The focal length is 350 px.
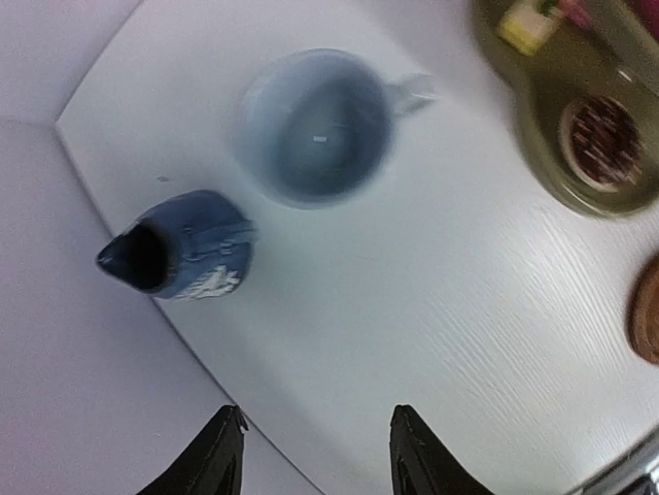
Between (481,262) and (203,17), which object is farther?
(203,17)

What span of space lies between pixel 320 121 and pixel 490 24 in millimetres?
157

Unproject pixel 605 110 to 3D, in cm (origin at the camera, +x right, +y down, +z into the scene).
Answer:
(20.3, -9.3, 18.0)

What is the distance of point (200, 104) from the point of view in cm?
28.9

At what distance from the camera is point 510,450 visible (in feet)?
0.820

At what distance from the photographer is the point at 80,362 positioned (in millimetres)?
220

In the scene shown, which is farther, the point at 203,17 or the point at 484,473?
the point at 203,17

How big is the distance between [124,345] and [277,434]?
165 mm

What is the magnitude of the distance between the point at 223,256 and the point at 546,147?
0.254 metres

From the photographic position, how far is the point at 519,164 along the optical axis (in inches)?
9.09

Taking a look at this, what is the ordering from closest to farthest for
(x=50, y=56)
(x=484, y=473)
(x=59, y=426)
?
(x=59, y=426), (x=484, y=473), (x=50, y=56)

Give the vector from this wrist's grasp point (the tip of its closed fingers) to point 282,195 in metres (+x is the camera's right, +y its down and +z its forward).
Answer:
(-0.019, -0.077, 0.092)

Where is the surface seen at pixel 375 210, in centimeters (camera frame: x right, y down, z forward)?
(4.2, -2.3, 26.2)

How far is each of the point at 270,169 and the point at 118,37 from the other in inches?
11.65

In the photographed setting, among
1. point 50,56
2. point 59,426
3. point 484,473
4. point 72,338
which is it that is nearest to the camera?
point 59,426

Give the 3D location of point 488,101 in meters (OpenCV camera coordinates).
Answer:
(0.128, -0.106, 0.232)

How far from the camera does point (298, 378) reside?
29.1cm

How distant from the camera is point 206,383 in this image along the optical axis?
1.018 feet

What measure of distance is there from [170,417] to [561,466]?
1.211 feet

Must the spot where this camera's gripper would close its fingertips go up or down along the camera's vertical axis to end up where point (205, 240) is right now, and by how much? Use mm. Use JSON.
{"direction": "up", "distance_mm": 53}

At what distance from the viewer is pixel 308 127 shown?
0.768 feet

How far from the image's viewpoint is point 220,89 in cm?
28.3

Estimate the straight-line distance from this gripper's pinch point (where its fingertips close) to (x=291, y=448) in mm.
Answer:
256

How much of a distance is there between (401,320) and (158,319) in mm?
232

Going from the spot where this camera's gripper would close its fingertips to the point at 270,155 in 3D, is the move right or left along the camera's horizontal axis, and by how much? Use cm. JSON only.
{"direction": "left", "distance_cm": 3.0}

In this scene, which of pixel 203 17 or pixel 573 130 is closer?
pixel 573 130

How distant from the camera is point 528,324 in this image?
0.786 feet
